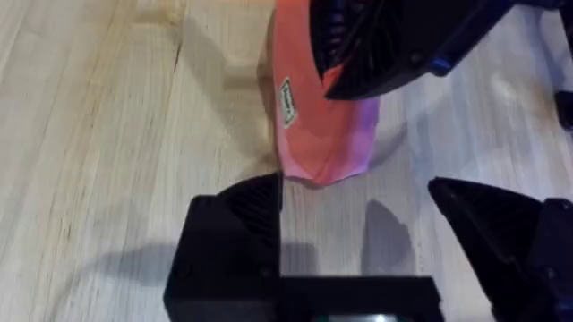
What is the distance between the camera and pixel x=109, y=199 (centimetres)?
25.7

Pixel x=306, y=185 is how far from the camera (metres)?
0.287

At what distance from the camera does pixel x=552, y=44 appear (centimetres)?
39.7

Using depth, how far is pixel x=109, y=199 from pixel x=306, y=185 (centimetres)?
16.0

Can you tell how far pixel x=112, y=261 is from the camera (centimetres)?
24.3

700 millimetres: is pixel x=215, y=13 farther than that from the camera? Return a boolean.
False

